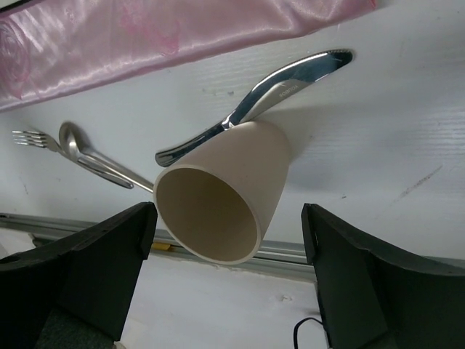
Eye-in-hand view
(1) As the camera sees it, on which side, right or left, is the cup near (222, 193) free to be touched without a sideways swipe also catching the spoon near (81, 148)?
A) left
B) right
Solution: B)
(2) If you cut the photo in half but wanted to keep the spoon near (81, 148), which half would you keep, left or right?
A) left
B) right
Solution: A)
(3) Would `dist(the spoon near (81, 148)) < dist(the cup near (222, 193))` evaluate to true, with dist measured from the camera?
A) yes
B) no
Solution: B)
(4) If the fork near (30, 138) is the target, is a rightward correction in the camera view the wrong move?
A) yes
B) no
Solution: A)
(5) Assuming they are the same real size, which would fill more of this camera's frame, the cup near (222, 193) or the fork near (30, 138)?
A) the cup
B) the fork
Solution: A)
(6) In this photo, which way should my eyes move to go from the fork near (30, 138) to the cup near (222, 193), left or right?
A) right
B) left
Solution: A)
